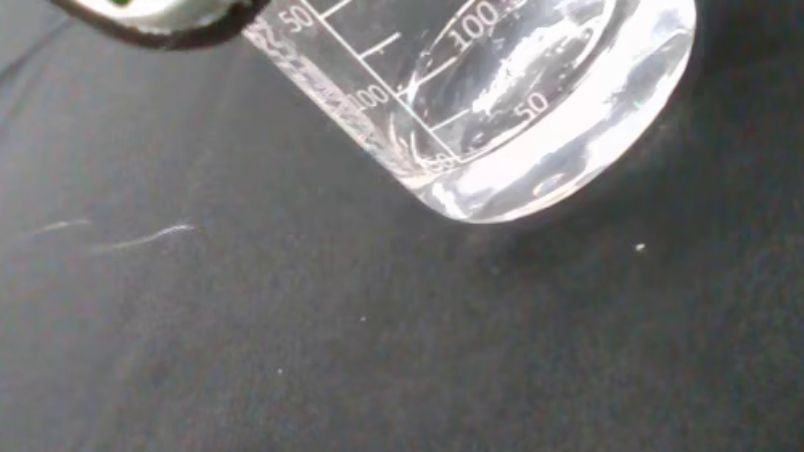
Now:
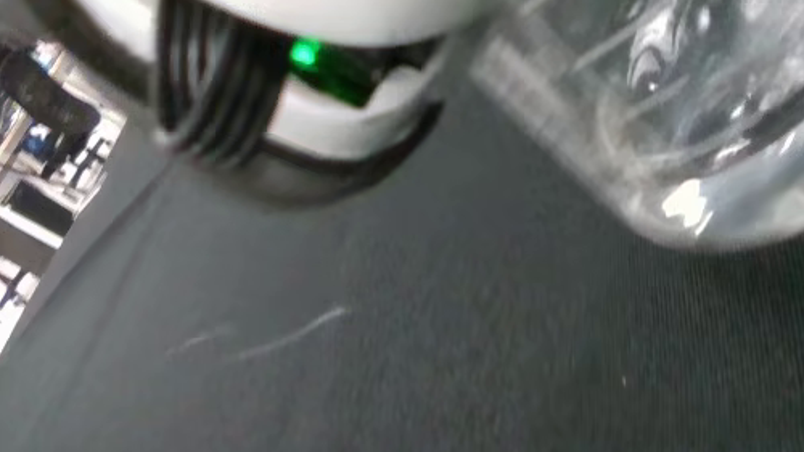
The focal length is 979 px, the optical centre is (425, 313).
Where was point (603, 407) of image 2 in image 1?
[347, 335]
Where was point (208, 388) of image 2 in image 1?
[66, 273]
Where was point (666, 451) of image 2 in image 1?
[376, 368]
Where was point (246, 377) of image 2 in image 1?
[101, 269]
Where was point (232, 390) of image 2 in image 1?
[87, 278]
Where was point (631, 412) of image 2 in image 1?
[362, 340]
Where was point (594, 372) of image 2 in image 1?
[347, 309]
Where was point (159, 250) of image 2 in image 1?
[29, 130]
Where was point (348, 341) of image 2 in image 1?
[186, 254]
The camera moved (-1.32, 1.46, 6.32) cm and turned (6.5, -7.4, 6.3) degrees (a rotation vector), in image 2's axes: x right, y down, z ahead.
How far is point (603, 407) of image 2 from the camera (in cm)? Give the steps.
In image 1: (347, 335)
Lens distortion: small
Corrected for the turn = (347, 335) rotated by (-6.5, 7.4, -6.3) degrees = (482, 448)
Disparity in x = 482 - 603 = -121 px
Pixels from centre = 482 - 425 = 57 px
Depth = (focal length * move right - pixels from centre * move ahead) / disparity = (979 * (-1.32) - 57 * 6.32) / (-121) = (-1292.28 - 360.24) / (-121) = -1652.52 / (-121) = 13.7 cm
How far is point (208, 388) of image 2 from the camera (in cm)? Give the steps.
In image 1: (66, 273)
Lens distortion: small
Corrected for the turn = (66, 273) rotated by (-6.5, 7.4, -6.3) degrees = (206, 415)
Disparity in y = 415 - 388 = 27 px
Pixels from centre = 415 - 313 = 102 px
Depth = (focal length * move down - pixels from centre * move ahead) / disparity = (979 * 1.46 - 102 * 6.32) / 27 = (1429.34 - 644.64) / 27 = 784.7 / 27 = 29.1 cm
